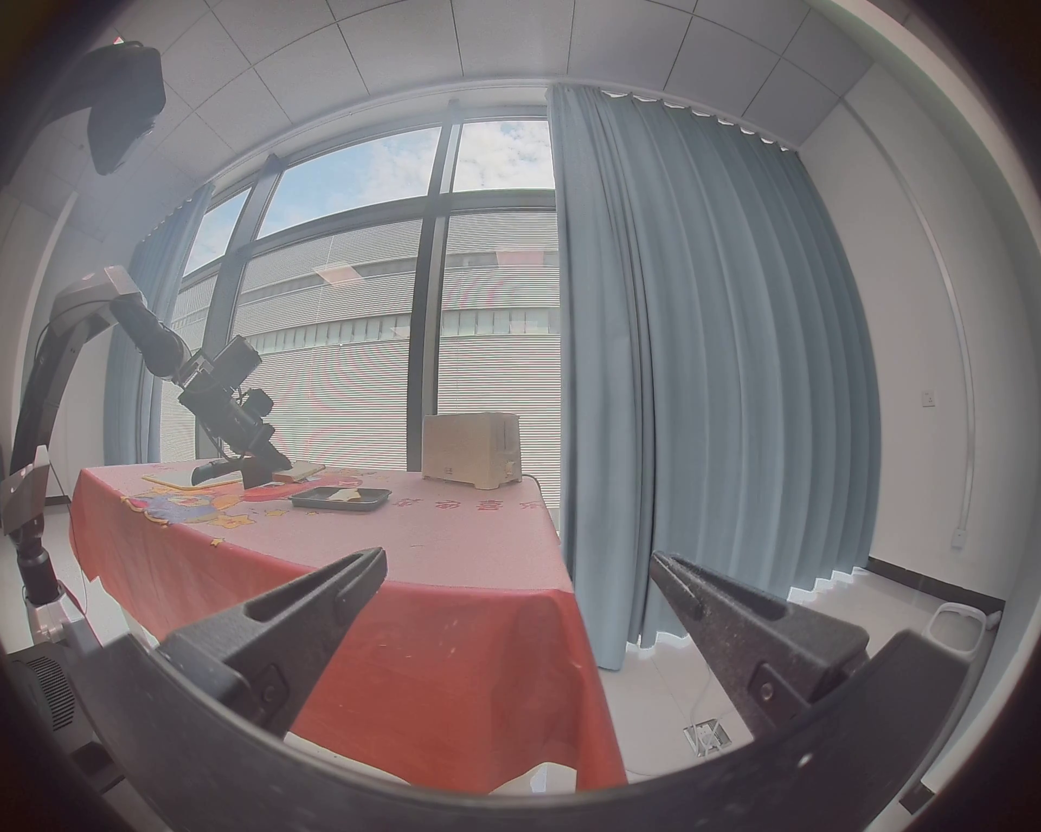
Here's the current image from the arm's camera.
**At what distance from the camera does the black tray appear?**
0.408 meters or so.

